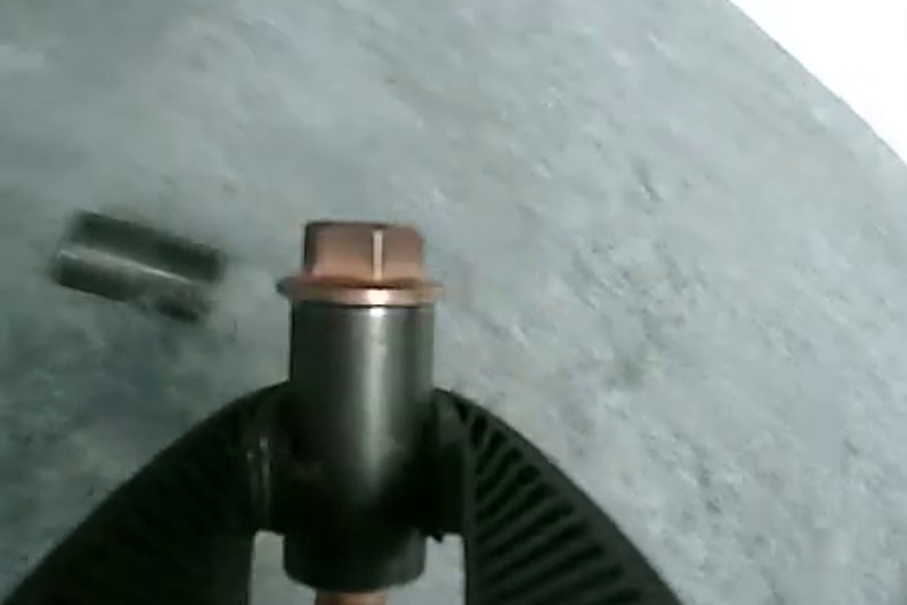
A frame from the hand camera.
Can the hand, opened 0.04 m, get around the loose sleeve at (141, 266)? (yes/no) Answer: yes
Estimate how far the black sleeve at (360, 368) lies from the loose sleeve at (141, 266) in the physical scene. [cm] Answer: Close to 10.1 cm.
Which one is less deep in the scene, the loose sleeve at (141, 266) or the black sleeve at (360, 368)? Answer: The black sleeve, it seems.
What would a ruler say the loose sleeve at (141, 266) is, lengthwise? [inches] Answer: Approximately 1.3 in.
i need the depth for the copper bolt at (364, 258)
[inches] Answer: Looks like 4.7 in.
